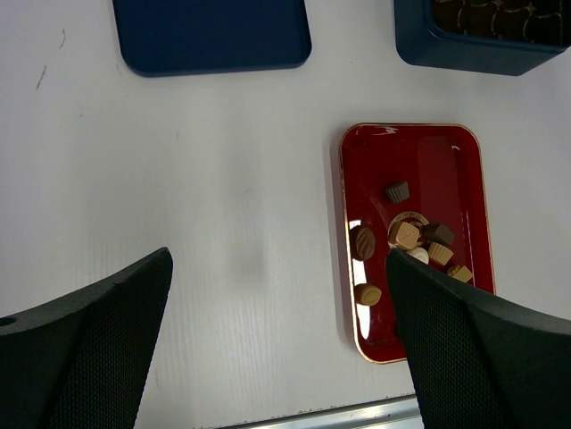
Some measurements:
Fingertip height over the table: 0.19 metres
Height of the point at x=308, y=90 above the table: 0.00 metres
